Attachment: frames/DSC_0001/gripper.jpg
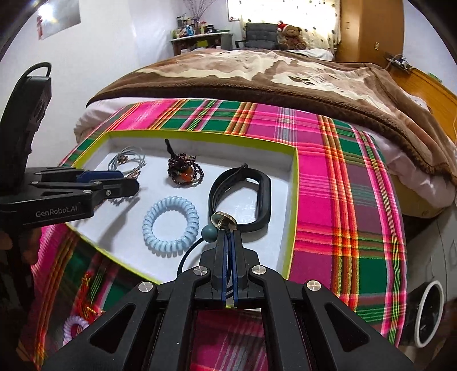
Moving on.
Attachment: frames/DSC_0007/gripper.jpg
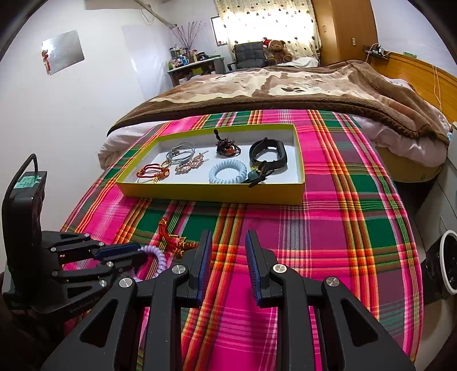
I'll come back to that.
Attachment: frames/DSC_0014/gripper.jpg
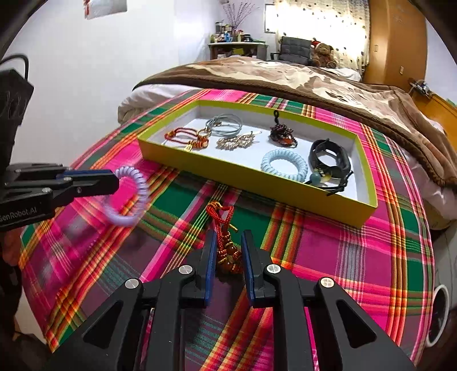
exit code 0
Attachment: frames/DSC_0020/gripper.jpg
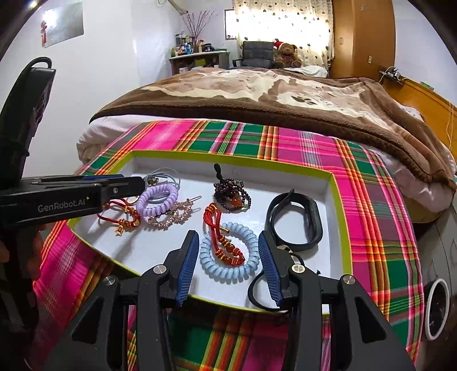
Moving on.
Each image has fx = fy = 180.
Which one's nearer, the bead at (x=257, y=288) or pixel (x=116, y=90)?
the bead at (x=257, y=288)
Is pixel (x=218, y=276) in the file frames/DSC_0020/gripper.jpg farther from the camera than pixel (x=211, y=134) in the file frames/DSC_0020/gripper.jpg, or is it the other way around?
pixel (x=211, y=134) in the file frames/DSC_0020/gripper.jpg
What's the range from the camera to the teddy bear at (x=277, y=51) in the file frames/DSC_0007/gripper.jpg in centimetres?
approximately 174.5 centimetres
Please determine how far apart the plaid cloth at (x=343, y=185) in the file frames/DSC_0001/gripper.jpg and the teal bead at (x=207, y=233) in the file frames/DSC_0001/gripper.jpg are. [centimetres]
approximately 15.5 centimetres
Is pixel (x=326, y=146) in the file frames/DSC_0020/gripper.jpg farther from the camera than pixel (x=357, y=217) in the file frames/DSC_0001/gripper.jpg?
yes
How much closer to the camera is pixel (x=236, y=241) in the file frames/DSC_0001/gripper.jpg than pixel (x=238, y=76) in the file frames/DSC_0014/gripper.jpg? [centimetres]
60.0 centimetres
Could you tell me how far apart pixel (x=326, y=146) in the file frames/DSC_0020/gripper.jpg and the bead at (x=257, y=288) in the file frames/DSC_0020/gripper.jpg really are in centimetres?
approximately 25.7 centimetres
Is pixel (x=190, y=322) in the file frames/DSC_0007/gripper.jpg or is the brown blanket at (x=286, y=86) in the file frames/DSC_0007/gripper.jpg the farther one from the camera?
the brown blanket at (x=286, y=86) in the file frames/DSC_0007/gripper.jpg
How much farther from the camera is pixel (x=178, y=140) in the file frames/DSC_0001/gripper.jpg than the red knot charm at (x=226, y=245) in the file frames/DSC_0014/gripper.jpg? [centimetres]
7.2 centimetres
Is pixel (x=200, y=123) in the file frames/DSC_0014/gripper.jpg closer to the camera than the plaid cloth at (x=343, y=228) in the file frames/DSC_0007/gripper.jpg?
no
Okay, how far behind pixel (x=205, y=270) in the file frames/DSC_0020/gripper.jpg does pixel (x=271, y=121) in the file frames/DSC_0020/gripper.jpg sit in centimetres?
approximately 28.3 centimetres
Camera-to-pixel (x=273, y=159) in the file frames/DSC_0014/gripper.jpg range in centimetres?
approximately 20.1 centimetres
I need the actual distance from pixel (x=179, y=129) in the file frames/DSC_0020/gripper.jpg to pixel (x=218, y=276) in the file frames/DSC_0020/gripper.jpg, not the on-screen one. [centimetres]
approximately 29.6 centimetres
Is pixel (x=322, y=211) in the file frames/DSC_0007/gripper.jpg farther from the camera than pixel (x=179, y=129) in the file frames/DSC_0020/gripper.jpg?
no
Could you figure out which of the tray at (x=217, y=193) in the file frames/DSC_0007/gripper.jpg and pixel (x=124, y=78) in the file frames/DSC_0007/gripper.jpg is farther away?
pixel (x=124, y=78) in the file frames/DSC_0007/gripper.jpg
